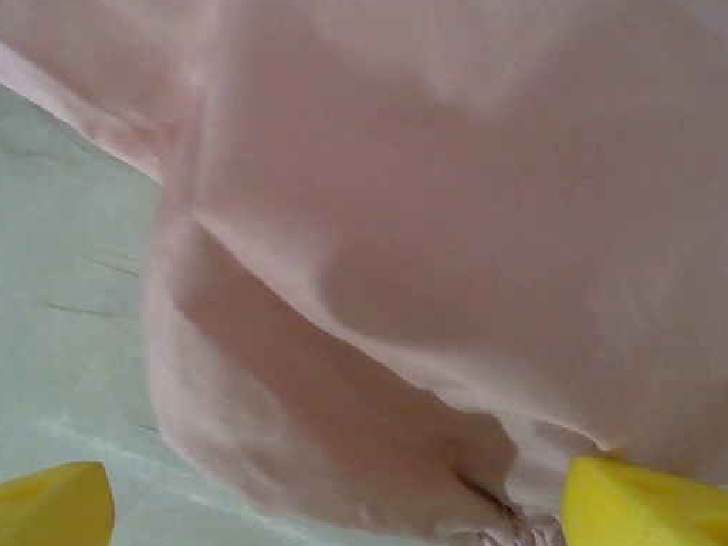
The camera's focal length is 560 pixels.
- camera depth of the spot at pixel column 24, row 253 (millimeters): 172
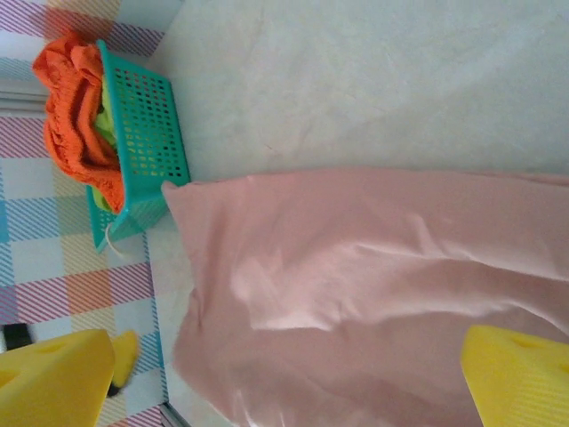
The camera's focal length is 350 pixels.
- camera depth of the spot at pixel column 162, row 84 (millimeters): 550
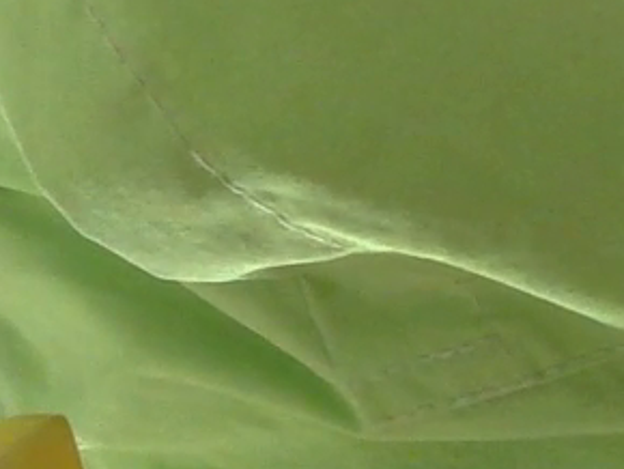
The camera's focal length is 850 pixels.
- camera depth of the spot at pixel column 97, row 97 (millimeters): 112
